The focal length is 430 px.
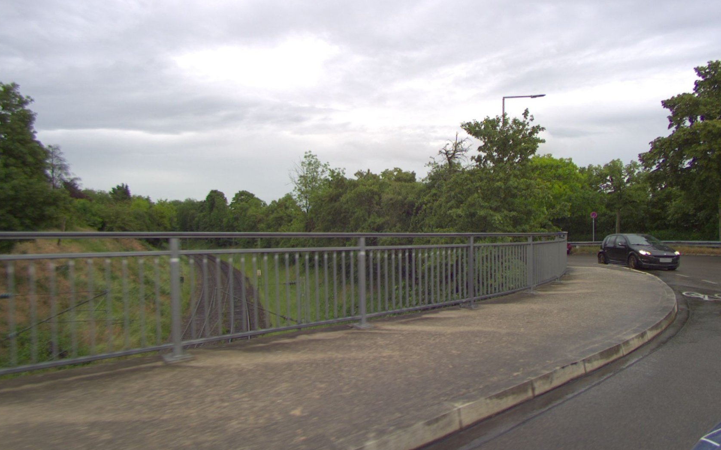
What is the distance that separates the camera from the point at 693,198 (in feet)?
84.9

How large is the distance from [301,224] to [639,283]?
43558mm

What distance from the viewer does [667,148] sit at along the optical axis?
2530cm

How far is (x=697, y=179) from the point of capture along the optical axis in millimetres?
24993

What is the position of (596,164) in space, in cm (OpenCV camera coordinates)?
(1738, -428, 3088)

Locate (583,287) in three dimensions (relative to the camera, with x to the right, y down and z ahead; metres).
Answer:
(4.91, 1.33, 9.23)

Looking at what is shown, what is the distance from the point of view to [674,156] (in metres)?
26.4

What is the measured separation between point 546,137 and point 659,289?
8735mm

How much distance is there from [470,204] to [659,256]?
7.64 m

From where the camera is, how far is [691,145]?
23926mm

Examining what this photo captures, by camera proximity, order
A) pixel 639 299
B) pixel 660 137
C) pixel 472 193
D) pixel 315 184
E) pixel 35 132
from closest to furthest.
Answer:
pixel 639 299
pixel 472 193
pixel 660 137
pixel 35 132
pixel 315 184

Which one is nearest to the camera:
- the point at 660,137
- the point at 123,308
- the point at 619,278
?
the point at 619,278

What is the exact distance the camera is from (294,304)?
43.1 metres

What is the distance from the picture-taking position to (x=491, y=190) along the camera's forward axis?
15648 mm

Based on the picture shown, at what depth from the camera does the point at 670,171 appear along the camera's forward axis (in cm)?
2667

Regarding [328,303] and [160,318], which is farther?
[160,318]

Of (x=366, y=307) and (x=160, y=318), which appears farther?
(x=160, y=318)

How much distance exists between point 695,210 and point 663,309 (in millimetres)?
28104

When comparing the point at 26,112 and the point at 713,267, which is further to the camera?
the point at 26,112

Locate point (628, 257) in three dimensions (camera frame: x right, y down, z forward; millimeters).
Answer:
(11115, 1304, 17280)

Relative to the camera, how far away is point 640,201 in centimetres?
3012

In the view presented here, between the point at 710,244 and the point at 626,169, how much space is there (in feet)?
25.9

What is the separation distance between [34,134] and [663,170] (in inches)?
1671
